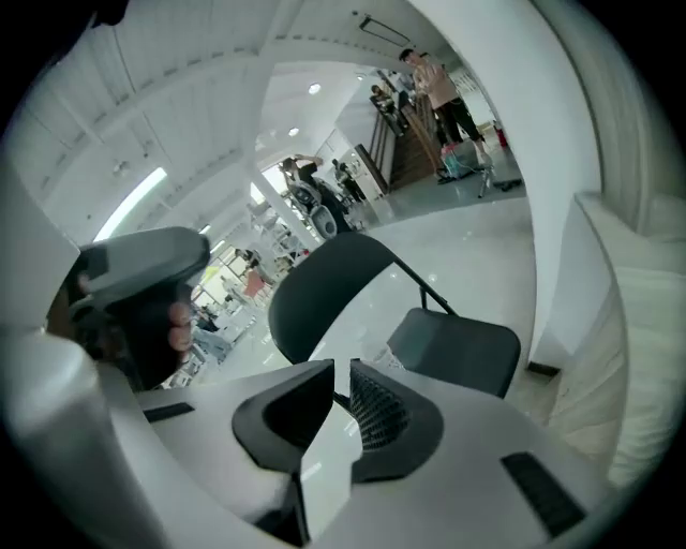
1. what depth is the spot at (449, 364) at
35.7 centimetres.
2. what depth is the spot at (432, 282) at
117.3 centimetres.
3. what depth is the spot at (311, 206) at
210.6 centimetres.
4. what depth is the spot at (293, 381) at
7.2 centimetres.
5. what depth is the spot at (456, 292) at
96.8 centimetres.
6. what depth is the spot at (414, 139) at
282.1 centimetres.
